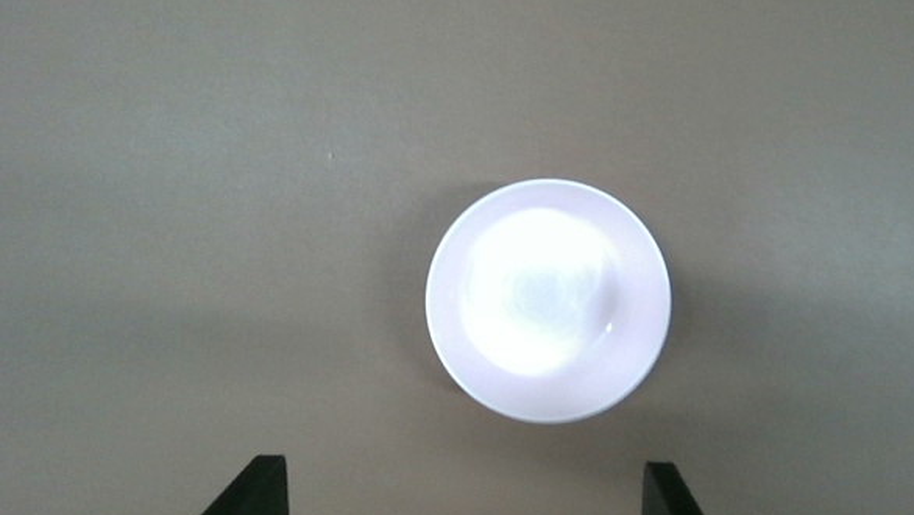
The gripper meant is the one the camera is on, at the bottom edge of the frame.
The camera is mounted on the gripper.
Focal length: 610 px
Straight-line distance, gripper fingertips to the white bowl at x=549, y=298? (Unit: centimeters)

18.0cm from the fingertips.

